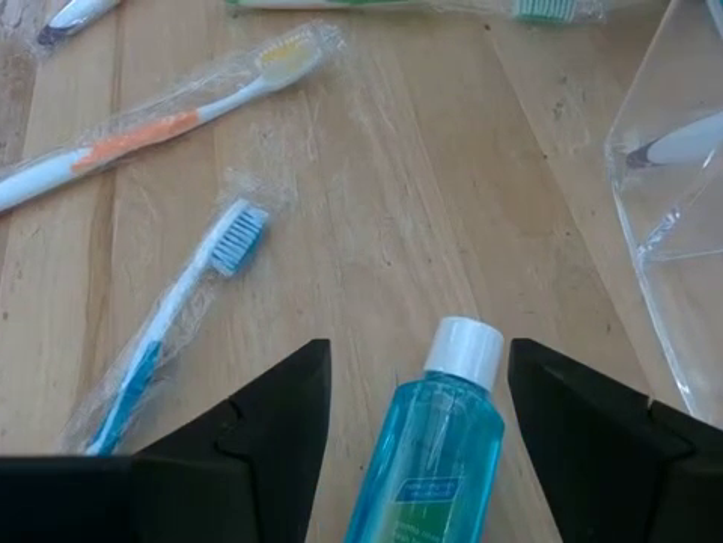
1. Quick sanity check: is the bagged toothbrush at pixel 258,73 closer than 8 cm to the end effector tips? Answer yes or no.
No
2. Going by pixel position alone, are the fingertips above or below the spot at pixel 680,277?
Below
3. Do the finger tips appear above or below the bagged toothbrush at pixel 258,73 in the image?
Below
